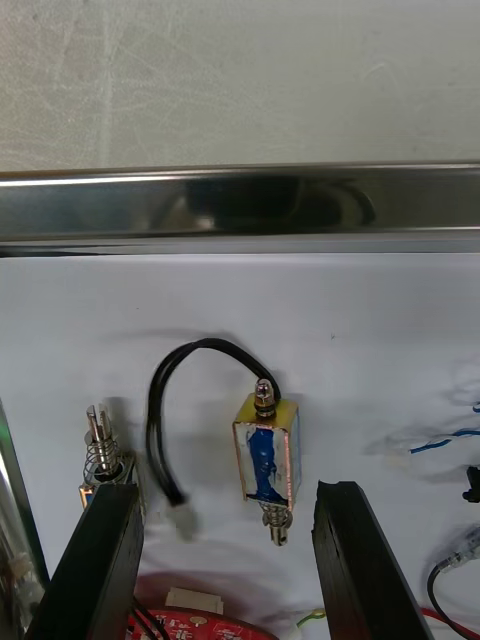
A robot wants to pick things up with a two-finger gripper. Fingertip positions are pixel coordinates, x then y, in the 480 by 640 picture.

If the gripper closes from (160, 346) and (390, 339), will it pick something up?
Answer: No

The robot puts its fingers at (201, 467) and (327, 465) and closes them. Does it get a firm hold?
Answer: Yes

